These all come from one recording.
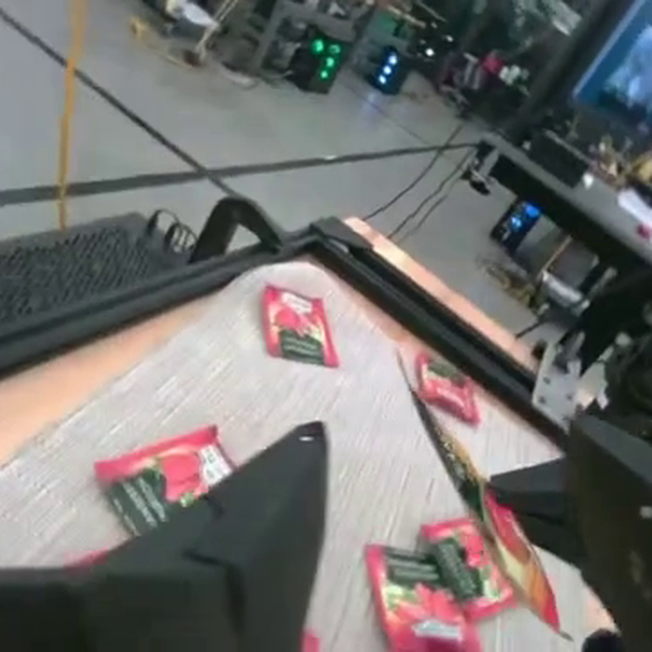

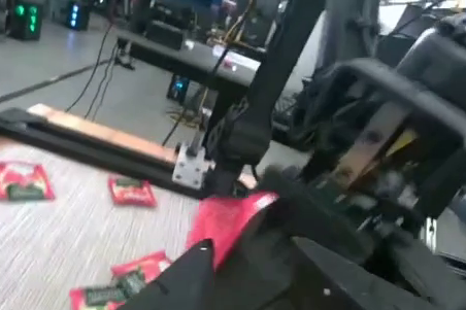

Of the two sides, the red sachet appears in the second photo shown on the left.
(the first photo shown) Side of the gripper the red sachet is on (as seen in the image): right
